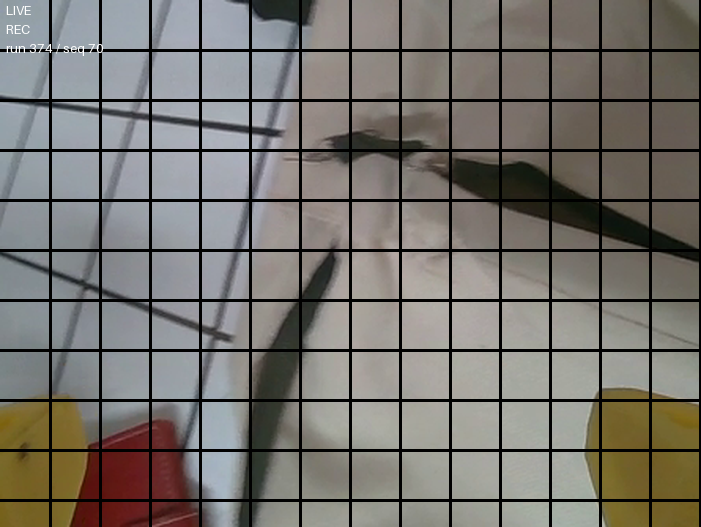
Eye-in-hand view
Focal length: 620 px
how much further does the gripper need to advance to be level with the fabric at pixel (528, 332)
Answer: 8.4 centimeters.
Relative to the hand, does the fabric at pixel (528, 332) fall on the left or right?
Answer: Right.
